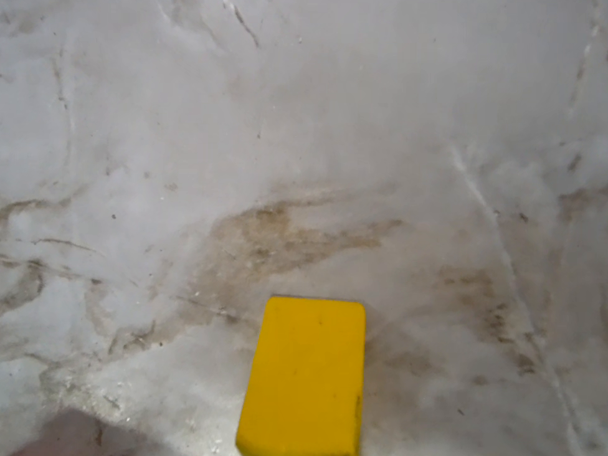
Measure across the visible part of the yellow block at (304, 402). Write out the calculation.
Actual size ≈ 2.9 cm
Edges: (245, 399), (360, 406)
Size in pixels = √((360 − 245)² + (406 − 399)²) = 115 px
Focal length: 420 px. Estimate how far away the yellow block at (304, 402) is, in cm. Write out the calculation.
Depth = focal length × actual size ÷ size in pixels = 420 × 2.9 ÷ 115 = 10.6 cm
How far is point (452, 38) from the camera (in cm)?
11.4
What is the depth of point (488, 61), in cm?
11.3
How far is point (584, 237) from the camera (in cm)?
11.0
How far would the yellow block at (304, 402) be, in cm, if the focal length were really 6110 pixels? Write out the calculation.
Depth = focal length × actual size ÷ size in pixels = 6110 × 2.9 ÷ 115 = 154.1 cm
